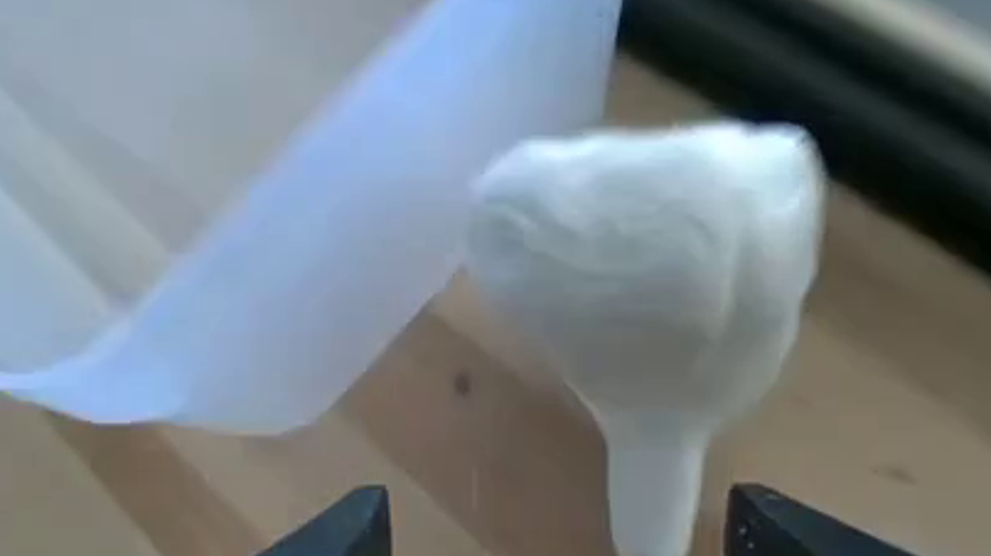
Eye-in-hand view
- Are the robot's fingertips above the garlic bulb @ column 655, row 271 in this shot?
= no
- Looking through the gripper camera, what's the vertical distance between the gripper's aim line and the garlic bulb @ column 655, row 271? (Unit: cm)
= up 3.3
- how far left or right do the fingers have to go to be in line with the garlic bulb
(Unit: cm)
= right 1.0
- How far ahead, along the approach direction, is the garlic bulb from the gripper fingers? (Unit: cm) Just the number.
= 0.7
